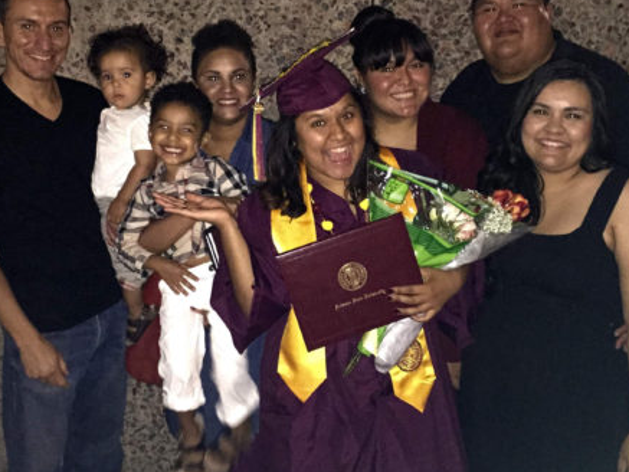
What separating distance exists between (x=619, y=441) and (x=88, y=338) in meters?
1.97

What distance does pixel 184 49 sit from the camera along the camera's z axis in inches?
124

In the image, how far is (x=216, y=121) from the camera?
2.60m

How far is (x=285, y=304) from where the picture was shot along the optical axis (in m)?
2.18

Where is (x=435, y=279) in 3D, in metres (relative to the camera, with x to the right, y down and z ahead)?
(0.37, 0.13, 2.07)

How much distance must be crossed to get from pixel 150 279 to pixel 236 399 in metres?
0.58

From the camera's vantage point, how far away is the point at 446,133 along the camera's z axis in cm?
236

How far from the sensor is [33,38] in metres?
2.37

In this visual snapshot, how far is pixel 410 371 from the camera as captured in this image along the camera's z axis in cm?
214

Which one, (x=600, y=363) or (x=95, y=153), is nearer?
(x=600, y=363)

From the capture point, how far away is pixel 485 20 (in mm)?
2578

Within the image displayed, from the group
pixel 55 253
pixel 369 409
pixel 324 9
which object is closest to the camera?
pixel 369 409

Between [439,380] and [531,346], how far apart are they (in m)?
0.33

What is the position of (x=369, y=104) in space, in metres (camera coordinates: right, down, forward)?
(0.19, -0.47, 2.33)

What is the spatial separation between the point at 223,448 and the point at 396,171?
135 cm

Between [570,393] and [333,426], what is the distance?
787 mm

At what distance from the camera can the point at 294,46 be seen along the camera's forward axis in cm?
313

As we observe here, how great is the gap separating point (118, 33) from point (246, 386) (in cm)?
158

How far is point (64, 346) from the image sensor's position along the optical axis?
2.60 m

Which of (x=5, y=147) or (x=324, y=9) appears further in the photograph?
(x=324, y=9)

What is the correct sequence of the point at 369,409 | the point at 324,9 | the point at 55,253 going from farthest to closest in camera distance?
the point at 324,9 > the point at 55,253 > the point at 369,409

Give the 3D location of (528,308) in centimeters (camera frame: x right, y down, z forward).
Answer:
(70, 23, 220)

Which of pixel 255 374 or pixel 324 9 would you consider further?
pixel 324 9
